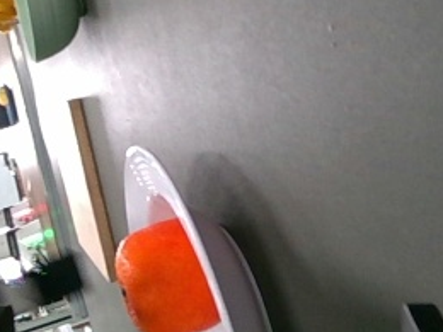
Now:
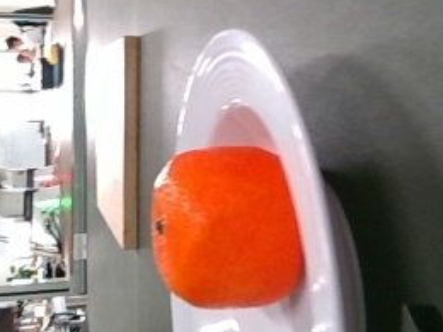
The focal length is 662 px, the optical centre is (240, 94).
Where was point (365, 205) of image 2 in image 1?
[255, 251]
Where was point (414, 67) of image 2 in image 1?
[258, 166]
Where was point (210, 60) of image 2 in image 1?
[134, 158]
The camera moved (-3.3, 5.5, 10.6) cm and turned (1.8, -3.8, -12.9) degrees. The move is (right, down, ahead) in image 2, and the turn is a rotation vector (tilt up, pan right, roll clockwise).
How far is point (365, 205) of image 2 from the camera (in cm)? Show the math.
Match in image 1: (255, 251)
Lens distortion: small
With the camera's turn undone = (255, 251) rotated by (-1.8, 3.8, 12.9) degrees = (261, 278)
Parallax in x = 261 - 365 = -104 px
Pixels from centre = 261 - 240 = 21 px
Depth = (focal length · move right - pixels from centre · move ahead) / parallax = (662 · (-3.3) - 21 · 10.6) / (-104) = (-2184.6 - 222.6) / (-104) = -2407.2 / (-104) = 23.1 cm
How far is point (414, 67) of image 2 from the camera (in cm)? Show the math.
Match in image 1: (258, 166)
Lens distortion: small
With the camera's turn undone = (258, 166) rotated by (-1.8, 3.8, 12.9) degrees = (283, 194)
Parallax in x = 283 - 414 = -131 px
Pixels from centre = 283 - 240 = 43 px
Depth = (focal length · move right - pixels from centre · move ahead) / parallax = (662 · (-3.3) - 43 · 10.6) / (-131) = (-2184.6 - 455.8) / (-131) = -2640.4 / (-131) = 20.2 cm
